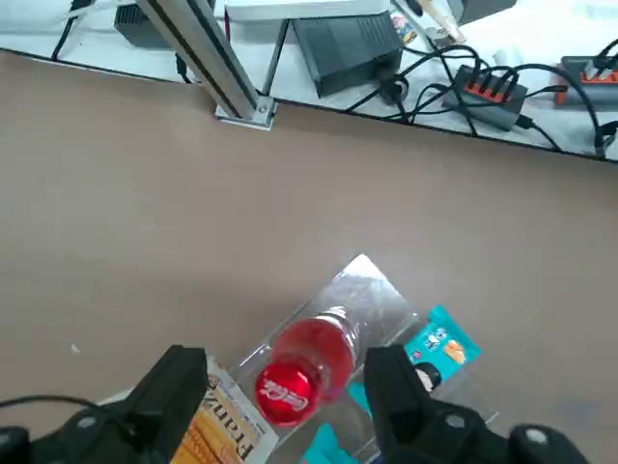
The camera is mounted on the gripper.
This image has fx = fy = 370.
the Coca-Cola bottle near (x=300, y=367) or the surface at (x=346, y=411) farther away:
the surface at (x=346, y=411)
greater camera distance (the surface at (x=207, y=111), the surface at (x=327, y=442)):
the surface at (x=207, y=111)
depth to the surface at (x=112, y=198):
55.0cm
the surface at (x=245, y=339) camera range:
49.6cm
